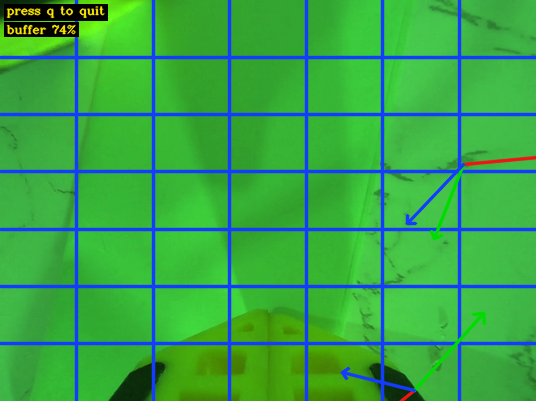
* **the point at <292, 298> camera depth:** 9.1 cm.
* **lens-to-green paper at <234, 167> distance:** 9.6 cm.
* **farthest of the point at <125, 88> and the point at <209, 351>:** The point at <125, 88>.
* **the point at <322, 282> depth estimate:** 8.8 cm.
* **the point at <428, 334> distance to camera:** 8.0 cm.
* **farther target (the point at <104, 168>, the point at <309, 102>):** The point at <104, 168>.
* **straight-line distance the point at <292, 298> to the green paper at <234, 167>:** 4.0 cm.
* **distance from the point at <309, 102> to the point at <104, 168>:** 7.0 cm.
